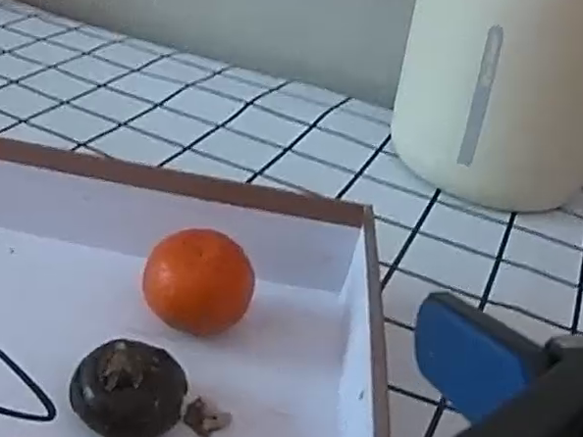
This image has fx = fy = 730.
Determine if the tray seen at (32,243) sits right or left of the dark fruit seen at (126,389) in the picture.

left

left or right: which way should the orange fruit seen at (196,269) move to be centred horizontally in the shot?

right

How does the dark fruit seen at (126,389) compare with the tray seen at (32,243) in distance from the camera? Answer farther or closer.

closer

